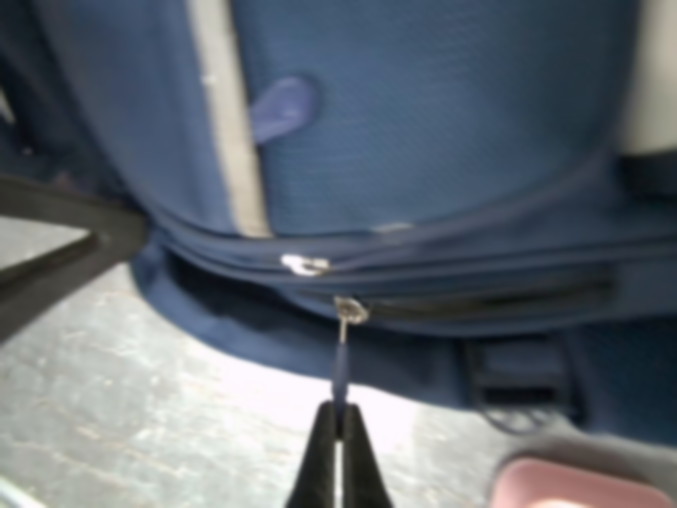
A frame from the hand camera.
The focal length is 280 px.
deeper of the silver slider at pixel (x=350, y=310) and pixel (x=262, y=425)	Pixel (x=262, y=425)
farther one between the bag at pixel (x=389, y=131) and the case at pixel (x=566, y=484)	The case
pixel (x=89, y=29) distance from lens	3.5 in
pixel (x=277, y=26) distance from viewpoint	2.9 in
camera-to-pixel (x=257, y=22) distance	2.9 in
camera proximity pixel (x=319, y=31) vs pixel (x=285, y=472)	Pixel (x=319, y=31)
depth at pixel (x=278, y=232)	3.5 in
